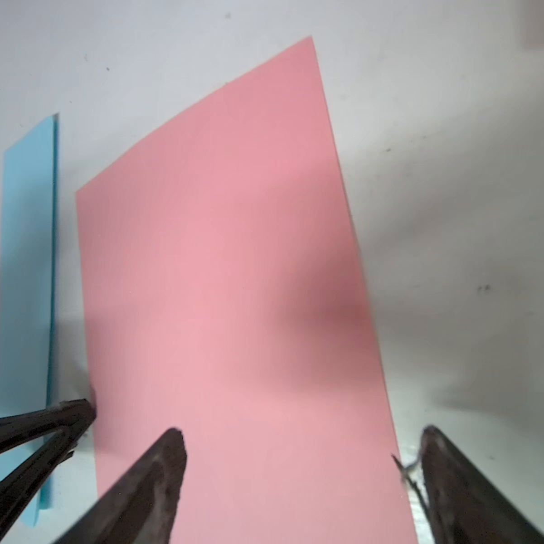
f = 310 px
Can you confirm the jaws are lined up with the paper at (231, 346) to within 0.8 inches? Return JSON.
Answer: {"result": false}
